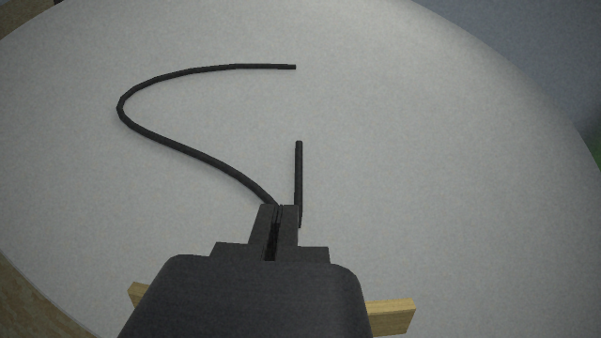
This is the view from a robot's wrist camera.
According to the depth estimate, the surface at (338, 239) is fifteen centimetres from the camera.
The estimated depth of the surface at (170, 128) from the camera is seventeen centimetres.
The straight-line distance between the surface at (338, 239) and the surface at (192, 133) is twelve centimetres.
